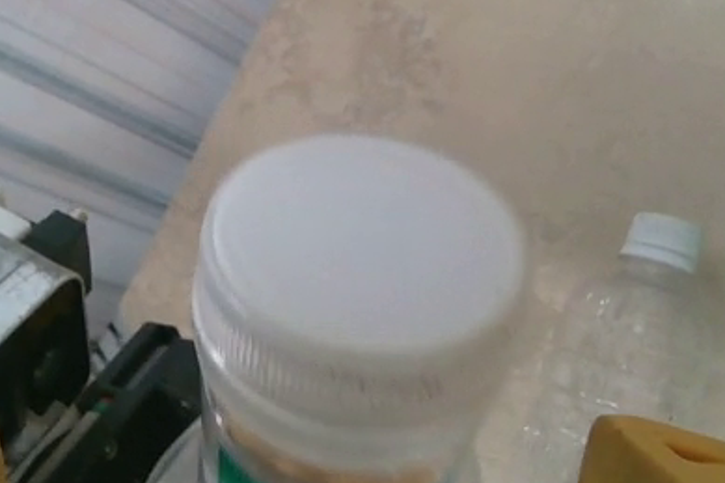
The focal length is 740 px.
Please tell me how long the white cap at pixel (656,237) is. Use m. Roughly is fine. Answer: 0.03 metres
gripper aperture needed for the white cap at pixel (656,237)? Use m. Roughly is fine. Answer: 0.02 metres
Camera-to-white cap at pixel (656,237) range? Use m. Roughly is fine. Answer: 0.35 metres
